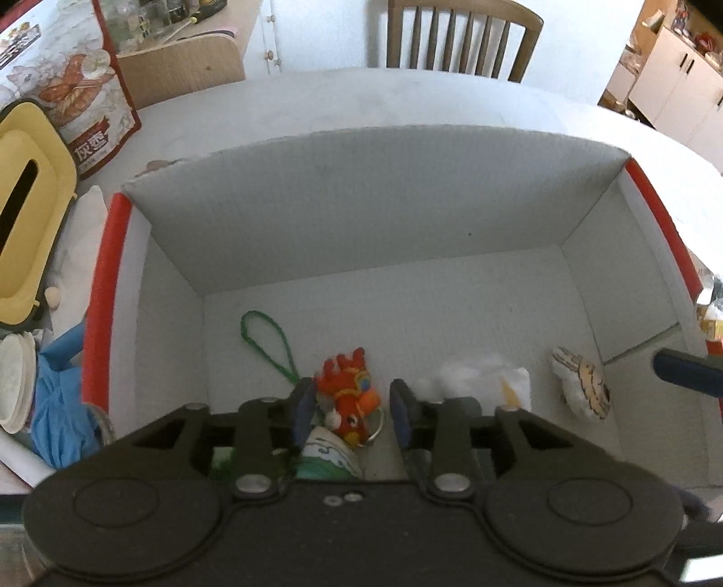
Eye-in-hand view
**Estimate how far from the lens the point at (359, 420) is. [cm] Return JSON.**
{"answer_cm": 16.4}

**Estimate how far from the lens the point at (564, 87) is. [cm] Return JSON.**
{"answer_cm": 89.3}

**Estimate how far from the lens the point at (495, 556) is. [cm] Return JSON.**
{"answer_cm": 4.1}

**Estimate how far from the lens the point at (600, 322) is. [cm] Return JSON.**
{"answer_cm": 19.3}

